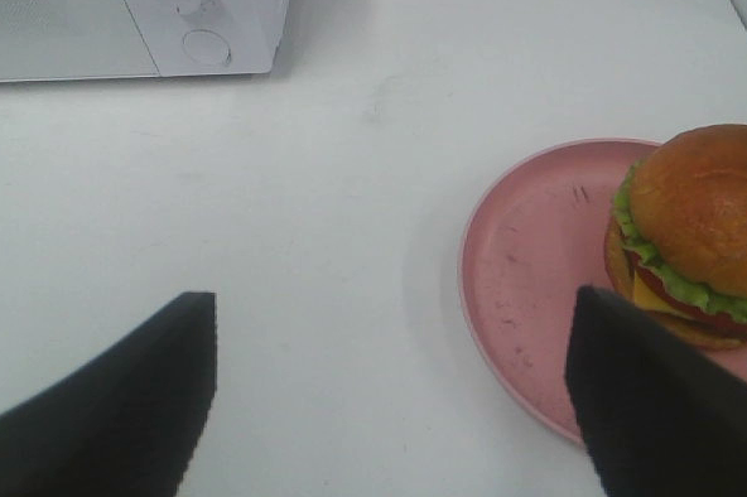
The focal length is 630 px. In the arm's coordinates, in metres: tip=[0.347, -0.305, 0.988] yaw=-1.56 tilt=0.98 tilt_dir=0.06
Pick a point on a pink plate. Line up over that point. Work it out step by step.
Pink plate: pixel (533, 259)
Going straight down, the gripper lands: below the picture
Offset right in the picture ≈ 0.080 m
Offset up in the picture ≈ 0.142 m
Picture right, in the arm's axes = (cos(yaw), sin(yaw)) = (cos(-1.56), sin(-1.56)) = (0.011, -1.000)
Picture up, in the arm's axes = (-sin(yaw), cos(yaw)) = (1.000, 0.011)
Move = offset right * picture right + offset up * picture up = 0.080 * (0.011, -1.000) + 0.142 * (1.000, 0.011) = (0.143, -0.078) m
Goal = tip + move = (0.347, -0.305) + (0.143, -0.078) = (0.490, -0.383) m
Length of the move = sqrt(0.143^2 + (-0.078)^2) = 0.163 m
Lined up already (within 0.02 m)? 0.163 >= 0.02, so no
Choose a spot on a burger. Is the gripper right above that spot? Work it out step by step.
Burger: pixel (714, 221)
Going straight down, the gripper lands: below the picture
Offset right in the picture ≈ 0.144 m
Offset up in the picture ≈ 0.106 m
Picture right, in the arm's axes = (cos(yaw), sin(yaw)) = (cos(-1.56), sin(-1.56)) = (0.011, -1.000)
Picture up, in the arm's axes = (-sin(yaw), cos(yaw)) = (1.000, 0.011)
Move = offset right * picture right + offset up * picture up = 0.144 * (0.011, -1.000) + 0.106 * (1.000, 0.011) = (0.108, -0.143) m
Goal = tip + move = (0.347, -0.305) + (0.108, -0.143) = (0.455, -0.448) m
Length of the move = sqrt(0.108^2 + (-0.143)^2) = 0.179 m
Lined up (within 0.02 m)? 0.179 >= 0.02, so no
